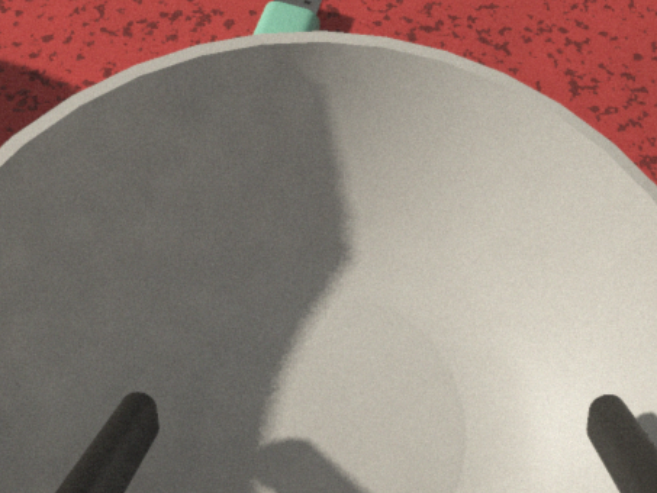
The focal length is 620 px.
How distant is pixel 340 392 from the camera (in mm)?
148

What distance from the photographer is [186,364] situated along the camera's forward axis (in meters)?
0.15

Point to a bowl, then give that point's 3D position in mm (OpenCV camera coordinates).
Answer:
(318, 299), at (-3, 13, 157)

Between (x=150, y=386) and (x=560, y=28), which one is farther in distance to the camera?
(x=560, y=28)

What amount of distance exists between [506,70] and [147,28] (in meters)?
0.11

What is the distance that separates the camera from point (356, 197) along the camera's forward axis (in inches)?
6.17

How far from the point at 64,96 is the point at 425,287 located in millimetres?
118

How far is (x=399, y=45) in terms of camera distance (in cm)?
13.7

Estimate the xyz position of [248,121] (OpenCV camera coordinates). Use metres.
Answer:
(-0.019, -0.029, 0.146)

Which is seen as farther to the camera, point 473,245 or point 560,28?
point 560,28

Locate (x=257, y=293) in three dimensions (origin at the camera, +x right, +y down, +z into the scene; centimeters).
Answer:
(-1.8, 1.2, 15.6)

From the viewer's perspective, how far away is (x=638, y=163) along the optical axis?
0.18 m

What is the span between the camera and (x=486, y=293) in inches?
5.98

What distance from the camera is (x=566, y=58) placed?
0.647 ft

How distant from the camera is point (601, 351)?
5.30 inches

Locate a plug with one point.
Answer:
[290, 13]

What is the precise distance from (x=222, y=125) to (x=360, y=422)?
7.6 cm

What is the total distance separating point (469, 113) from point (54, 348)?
10.5 centimetres
